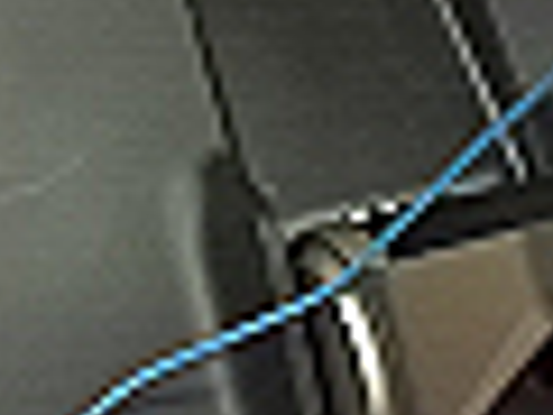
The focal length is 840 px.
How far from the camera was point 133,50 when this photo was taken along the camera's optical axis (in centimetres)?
44.0

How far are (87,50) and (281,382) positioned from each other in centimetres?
19.6

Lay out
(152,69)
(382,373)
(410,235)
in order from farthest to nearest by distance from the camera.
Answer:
1. (152,69)
2. (410,235)
3. (382,373)

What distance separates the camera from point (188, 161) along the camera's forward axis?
1.405 ft

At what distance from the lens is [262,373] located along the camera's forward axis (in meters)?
0.39

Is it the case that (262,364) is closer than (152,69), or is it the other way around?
(262,364)

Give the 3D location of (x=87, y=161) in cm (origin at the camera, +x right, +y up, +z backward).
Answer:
(-9.4, 2.3, -41.8)

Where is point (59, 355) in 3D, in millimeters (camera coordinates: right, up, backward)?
(-99, -67, -390)

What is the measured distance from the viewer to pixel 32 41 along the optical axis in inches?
16.87

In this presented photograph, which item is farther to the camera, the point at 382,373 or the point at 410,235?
the point at 410,235

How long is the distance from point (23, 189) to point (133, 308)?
7.9 centimetres

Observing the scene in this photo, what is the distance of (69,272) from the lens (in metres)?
0.40

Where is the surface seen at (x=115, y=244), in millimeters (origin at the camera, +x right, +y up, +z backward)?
(-78, -17, -409)

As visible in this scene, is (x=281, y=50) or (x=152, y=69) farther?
(x=281, y=50)

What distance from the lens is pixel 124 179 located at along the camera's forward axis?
0.42 meters

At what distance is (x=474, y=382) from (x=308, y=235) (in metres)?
0.11

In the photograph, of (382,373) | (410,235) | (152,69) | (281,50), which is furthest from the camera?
(281,50)

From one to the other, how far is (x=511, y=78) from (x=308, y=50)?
0.413ft

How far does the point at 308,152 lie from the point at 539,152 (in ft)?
0.46

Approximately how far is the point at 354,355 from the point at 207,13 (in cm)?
24.5

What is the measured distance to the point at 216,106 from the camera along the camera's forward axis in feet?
1.45

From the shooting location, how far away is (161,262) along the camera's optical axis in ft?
1.34

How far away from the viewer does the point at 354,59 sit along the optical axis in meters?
0.51
